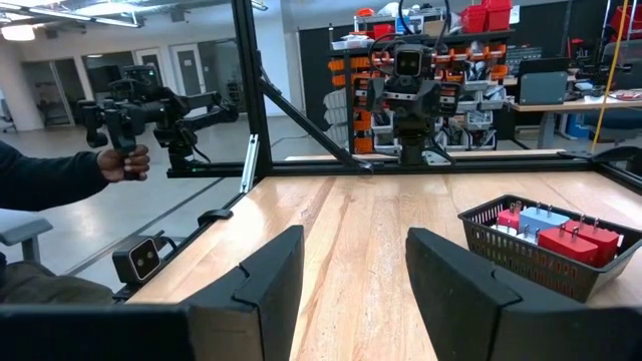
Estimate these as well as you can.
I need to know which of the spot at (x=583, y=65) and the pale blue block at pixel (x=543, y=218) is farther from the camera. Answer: spot at (x=583, y=65)
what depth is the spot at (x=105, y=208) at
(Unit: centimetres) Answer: 307.9
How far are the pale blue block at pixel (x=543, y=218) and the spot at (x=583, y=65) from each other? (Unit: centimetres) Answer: 415.7
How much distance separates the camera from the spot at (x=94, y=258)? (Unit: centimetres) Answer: 220.1
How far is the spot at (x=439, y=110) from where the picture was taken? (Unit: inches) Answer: 22.2
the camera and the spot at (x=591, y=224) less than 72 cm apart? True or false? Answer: True.
